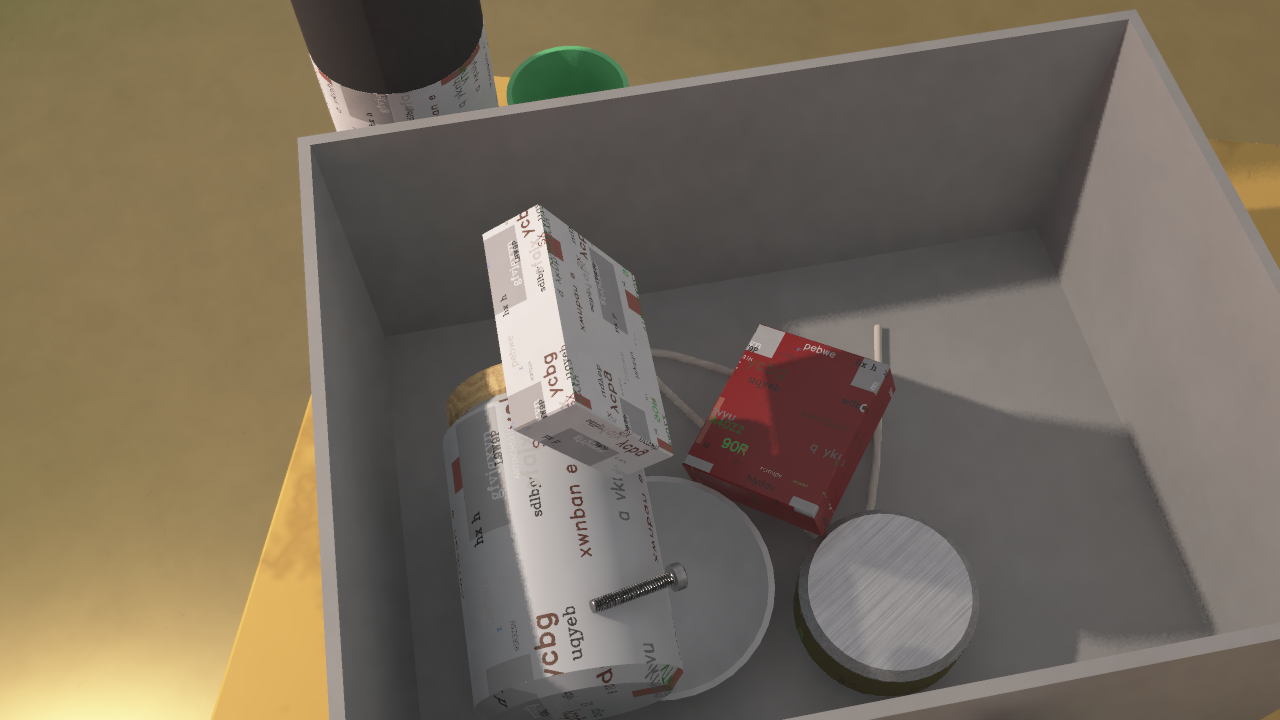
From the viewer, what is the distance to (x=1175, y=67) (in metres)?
1.625

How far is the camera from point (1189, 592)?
0.604 metres

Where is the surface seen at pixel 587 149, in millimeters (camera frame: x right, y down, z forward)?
(-25, -102, 582)

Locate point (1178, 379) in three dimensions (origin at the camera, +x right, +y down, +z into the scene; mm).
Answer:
(262, 9, 585)

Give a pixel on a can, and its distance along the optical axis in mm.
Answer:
[885, 603], 563 mm

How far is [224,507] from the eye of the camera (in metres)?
1.327

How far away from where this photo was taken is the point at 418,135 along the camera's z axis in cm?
55.2

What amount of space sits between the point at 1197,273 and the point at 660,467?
0.279 meters

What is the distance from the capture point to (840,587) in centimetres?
56.8

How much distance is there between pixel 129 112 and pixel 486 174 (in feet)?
4.032

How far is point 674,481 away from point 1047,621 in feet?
0.648

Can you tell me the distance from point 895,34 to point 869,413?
1204 mm

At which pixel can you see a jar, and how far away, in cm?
[549,571], 48.8 cm

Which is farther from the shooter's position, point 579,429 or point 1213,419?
point 1213,419

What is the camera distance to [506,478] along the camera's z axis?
1.667 ft

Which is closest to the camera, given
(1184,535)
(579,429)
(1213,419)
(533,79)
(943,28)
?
(579,429)

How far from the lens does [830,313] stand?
0.691 metres

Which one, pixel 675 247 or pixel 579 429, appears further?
pixel 675 247

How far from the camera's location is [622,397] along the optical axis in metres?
0.484
